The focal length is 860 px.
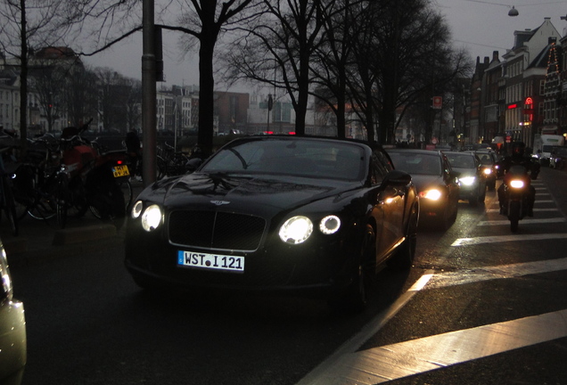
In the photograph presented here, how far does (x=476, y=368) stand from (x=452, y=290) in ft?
9.18

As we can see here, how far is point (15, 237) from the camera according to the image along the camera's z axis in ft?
31.1

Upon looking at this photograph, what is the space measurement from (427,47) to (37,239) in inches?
1826

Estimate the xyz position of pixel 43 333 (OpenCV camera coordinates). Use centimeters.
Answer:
(-156, 92, 558)

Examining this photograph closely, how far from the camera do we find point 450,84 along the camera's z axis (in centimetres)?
6141

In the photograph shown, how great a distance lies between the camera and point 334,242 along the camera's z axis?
19.5ft

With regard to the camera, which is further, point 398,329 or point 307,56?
point 307,56

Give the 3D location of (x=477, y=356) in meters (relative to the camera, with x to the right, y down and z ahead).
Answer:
(1.19, 1.01, 5.27)

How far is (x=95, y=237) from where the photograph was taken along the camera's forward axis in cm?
1023

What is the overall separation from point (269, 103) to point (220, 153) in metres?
26.9

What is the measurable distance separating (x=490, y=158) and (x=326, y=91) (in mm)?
24690

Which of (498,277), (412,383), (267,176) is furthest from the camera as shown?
(498,277)

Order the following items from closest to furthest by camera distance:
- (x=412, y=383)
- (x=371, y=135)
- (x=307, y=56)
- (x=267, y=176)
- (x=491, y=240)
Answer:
(x=412, y=383) < (x=267, y=176) < (x=491, y=240) < (x=307, y=56) < (x=371, y=135)

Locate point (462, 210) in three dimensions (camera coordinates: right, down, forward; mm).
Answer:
(4120, 421, 19781)

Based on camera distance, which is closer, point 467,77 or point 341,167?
point 341,167

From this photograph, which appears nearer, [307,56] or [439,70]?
[307,56]

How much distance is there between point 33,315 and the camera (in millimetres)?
6195

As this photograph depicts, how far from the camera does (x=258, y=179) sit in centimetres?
699

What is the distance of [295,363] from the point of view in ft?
16.3

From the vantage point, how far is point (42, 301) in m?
6.73

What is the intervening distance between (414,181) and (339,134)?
103 feet

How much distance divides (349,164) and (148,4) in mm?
5709

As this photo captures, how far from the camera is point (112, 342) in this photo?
5359 mm
